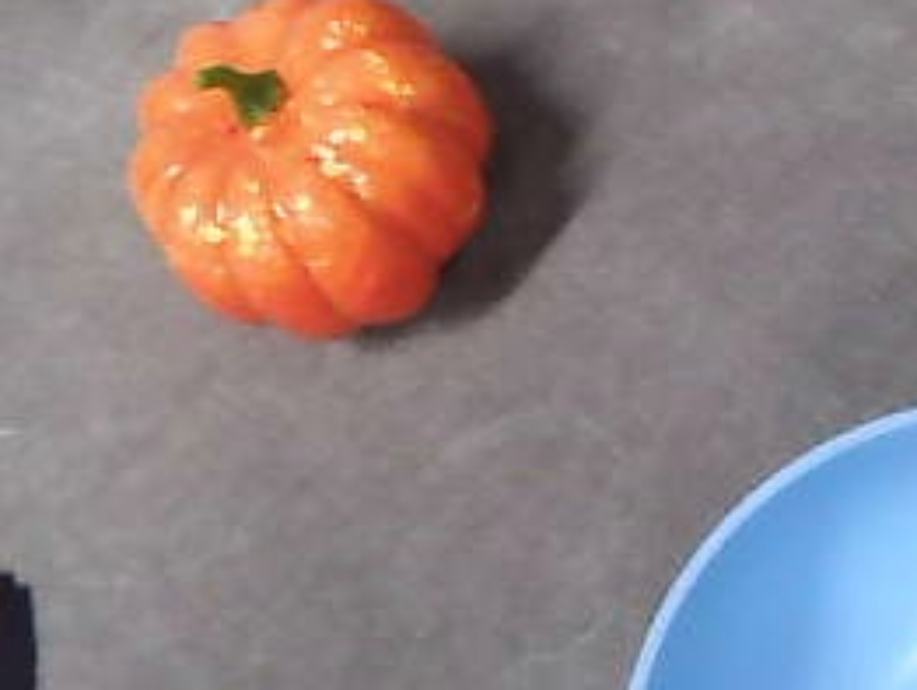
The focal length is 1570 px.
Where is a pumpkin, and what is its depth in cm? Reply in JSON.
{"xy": [309, 155], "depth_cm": 34.5}
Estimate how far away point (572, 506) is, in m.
0.345
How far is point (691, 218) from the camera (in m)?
0.366
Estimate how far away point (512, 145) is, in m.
0.391
